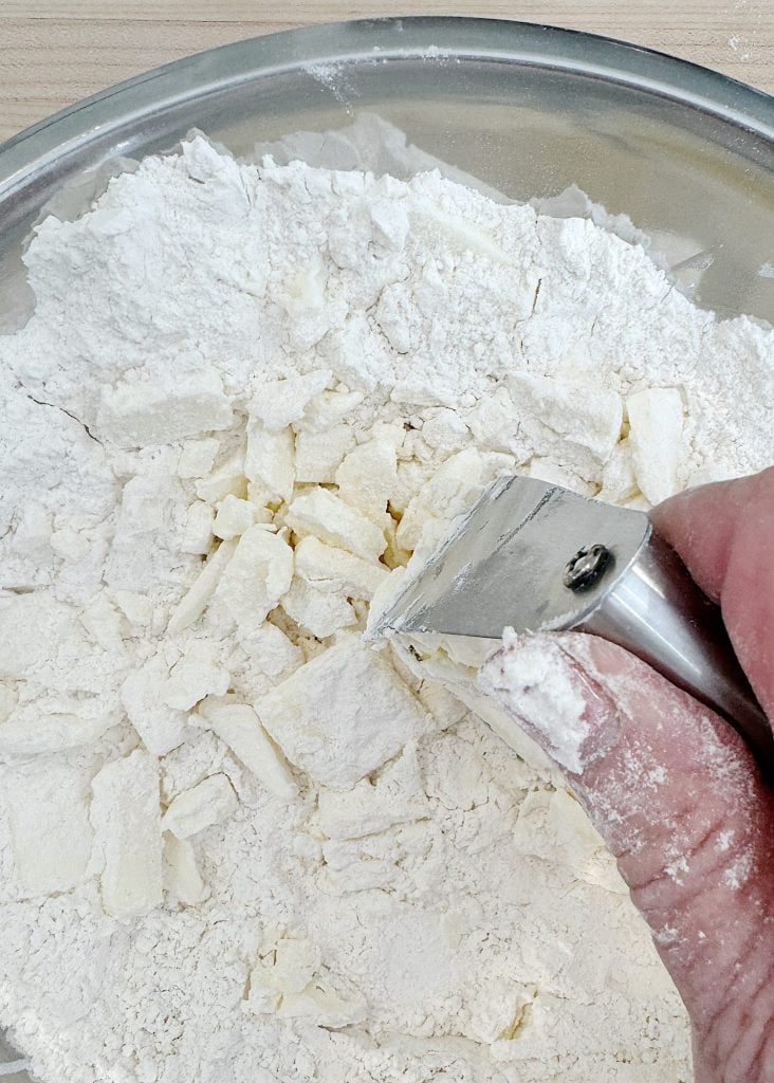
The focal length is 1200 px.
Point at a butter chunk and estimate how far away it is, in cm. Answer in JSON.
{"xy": [128, 833], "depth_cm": 23.9}
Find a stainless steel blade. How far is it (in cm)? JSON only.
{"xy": [517, 565], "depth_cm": 19.6}
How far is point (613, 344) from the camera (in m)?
0.241
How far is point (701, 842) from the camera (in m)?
0.183
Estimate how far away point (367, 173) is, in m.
0.240
